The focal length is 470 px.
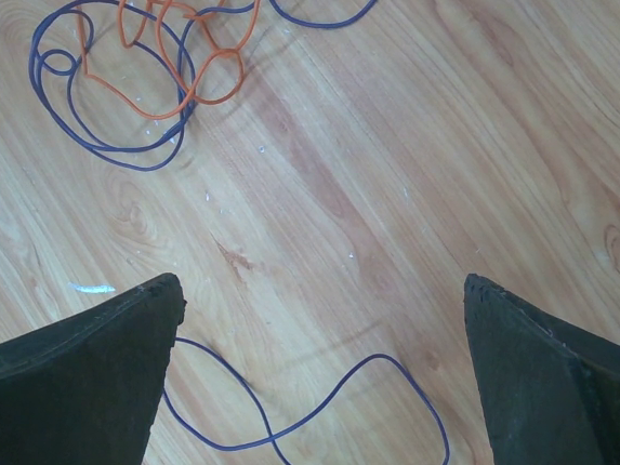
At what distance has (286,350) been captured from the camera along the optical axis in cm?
24.7

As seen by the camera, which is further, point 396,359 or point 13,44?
point 13,44

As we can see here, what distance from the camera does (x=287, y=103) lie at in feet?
0.740

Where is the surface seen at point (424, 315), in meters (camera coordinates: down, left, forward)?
(0.039, -0.055, 0.219)

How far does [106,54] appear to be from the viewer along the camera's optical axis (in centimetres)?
25.6

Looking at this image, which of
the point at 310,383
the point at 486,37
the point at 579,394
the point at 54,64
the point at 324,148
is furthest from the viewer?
the point at 54,64

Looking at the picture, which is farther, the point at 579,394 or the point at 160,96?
the point at 160,96

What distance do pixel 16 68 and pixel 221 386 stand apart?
21.9 centimetres

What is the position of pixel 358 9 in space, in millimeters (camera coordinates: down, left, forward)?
(-101, -22, 207)

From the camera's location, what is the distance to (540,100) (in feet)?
0.616

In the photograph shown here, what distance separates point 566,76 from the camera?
18.3 cm

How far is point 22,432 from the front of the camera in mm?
78

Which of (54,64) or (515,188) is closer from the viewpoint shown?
(515,188)

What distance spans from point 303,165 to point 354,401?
123mm

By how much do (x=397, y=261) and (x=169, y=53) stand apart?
15.8 centimetres

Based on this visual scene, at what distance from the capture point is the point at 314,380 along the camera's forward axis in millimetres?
244

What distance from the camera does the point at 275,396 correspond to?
0.833ft

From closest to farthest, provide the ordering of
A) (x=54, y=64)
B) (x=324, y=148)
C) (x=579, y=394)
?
(x=579, y=394) < (x=324, y=148) < (x=54, y=64)

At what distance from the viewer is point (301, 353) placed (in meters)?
0.244

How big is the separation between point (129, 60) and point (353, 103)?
12.6 cm

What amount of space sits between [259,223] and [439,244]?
0.300ft

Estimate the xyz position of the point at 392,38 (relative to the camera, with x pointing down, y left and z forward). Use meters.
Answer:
(-0.087, -0.037, 0.204)

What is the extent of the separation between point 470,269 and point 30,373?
176mm
